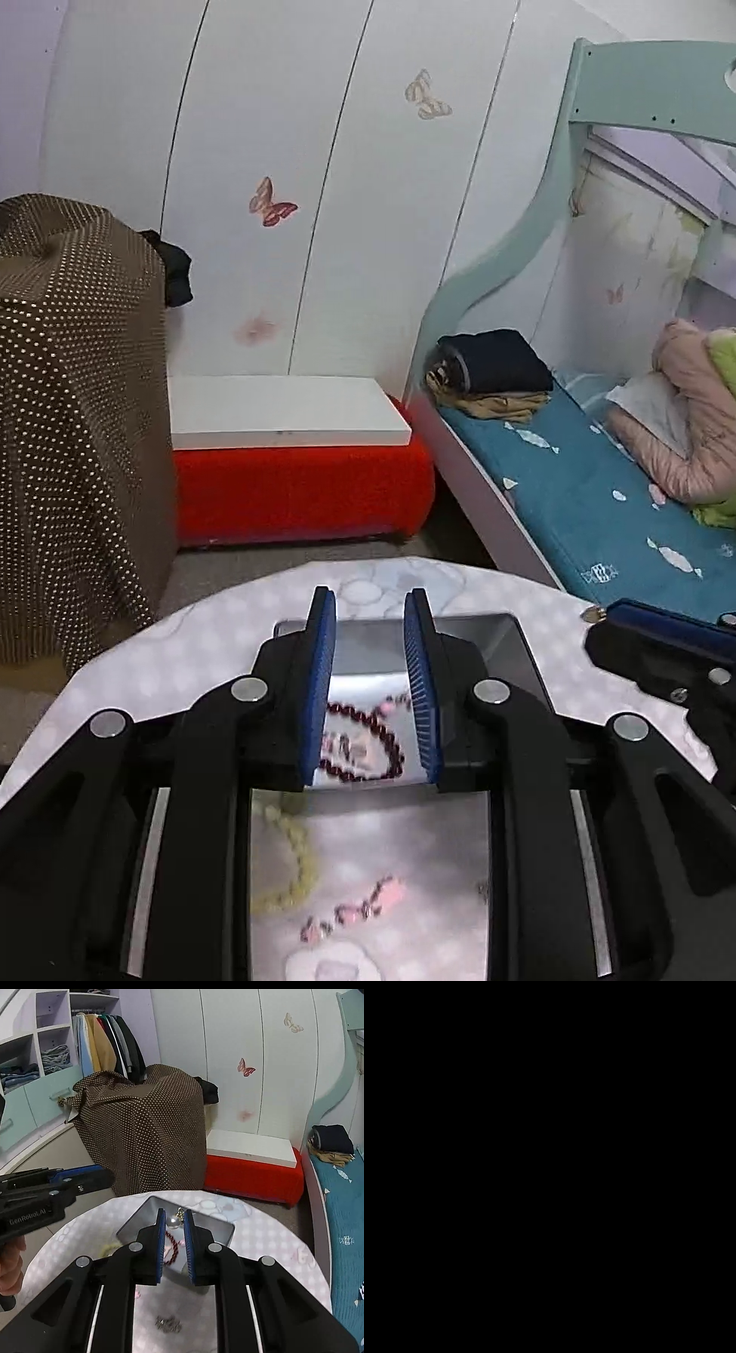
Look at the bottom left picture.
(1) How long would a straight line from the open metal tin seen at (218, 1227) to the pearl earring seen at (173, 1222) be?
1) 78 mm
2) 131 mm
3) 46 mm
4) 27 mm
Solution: 2)
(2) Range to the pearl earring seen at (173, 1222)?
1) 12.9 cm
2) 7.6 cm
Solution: 1)
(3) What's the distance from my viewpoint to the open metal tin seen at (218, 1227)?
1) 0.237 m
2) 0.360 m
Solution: 1)
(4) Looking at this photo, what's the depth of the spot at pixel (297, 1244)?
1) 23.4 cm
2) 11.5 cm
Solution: 1)
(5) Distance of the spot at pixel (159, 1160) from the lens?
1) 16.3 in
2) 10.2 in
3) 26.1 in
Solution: 3)
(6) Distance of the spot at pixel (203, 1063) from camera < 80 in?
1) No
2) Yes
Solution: 2)
